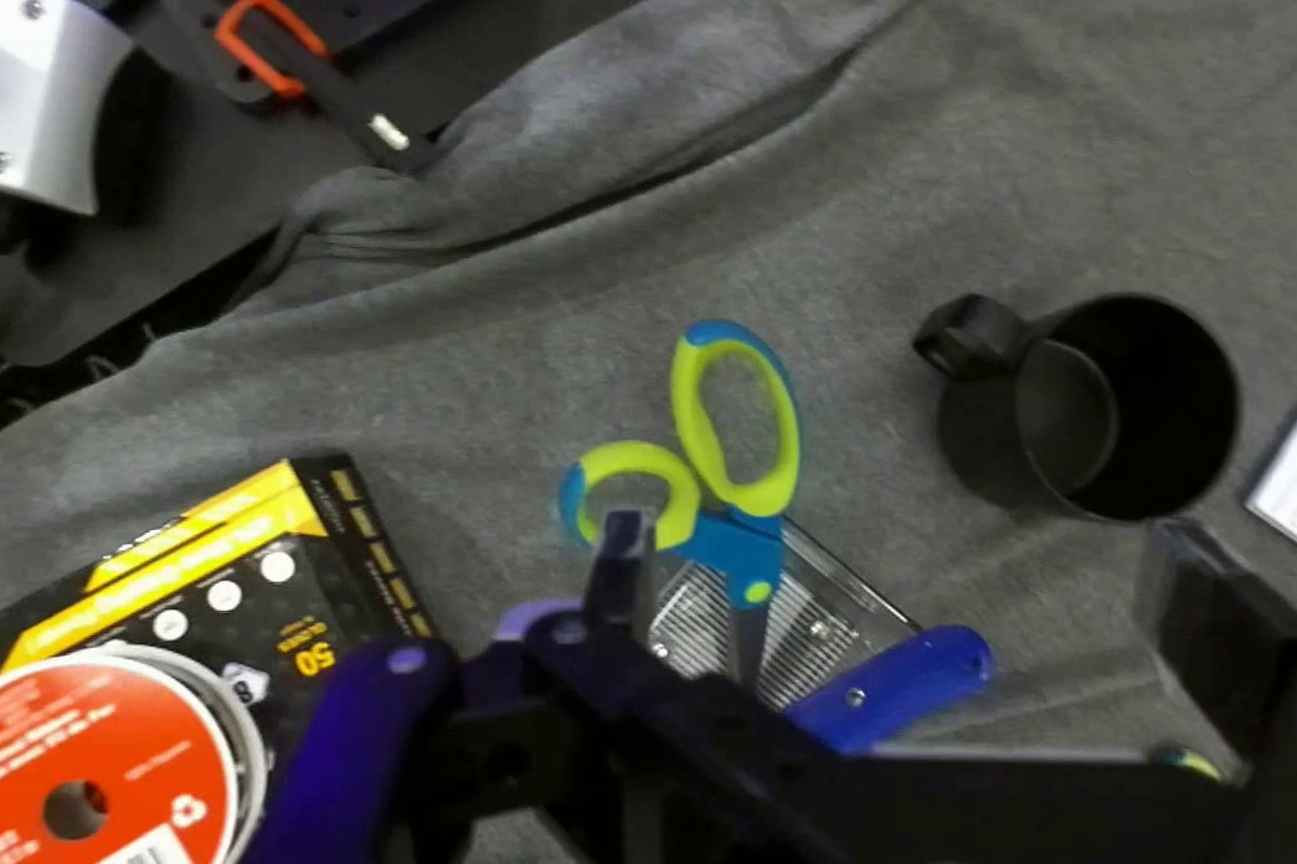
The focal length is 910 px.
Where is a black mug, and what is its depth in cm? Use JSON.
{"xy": [1091, 392], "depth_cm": 39.3}
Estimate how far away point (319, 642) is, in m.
0.336
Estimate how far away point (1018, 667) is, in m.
0.419
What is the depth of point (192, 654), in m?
0.333
